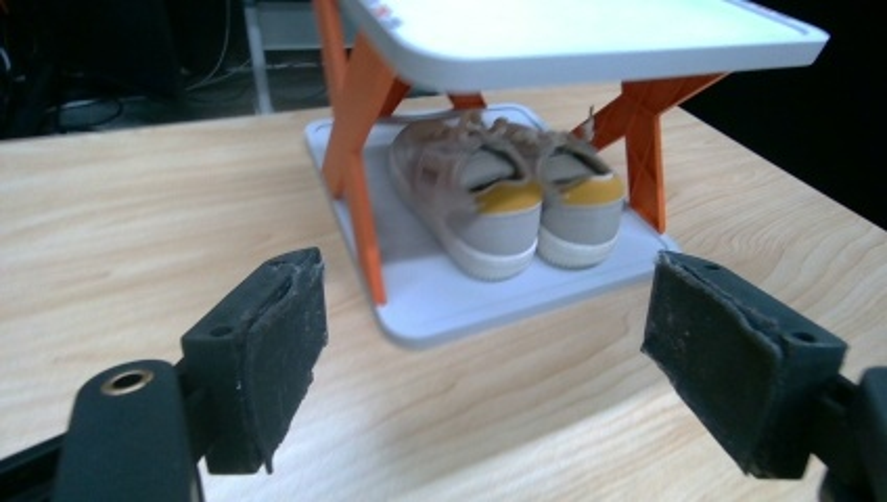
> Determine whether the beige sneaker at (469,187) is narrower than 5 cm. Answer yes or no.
no
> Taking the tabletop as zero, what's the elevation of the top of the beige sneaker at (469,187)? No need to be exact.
8 cm
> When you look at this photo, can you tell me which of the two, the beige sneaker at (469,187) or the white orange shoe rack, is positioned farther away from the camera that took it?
the beige sneaker
